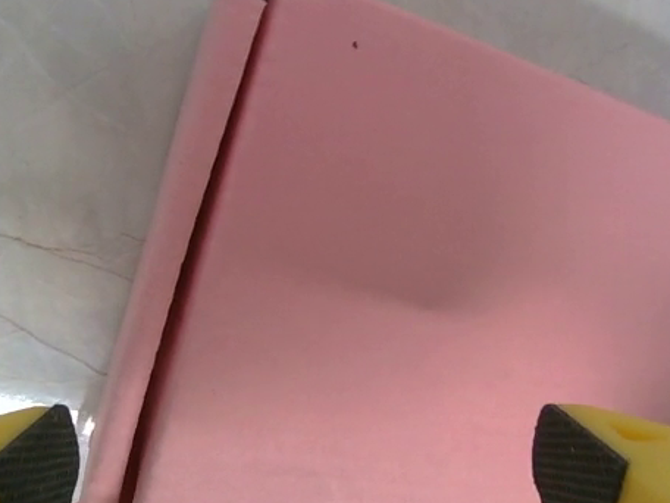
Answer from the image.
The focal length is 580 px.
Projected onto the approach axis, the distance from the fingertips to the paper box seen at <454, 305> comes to 0.045 m.
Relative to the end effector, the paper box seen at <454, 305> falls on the right.
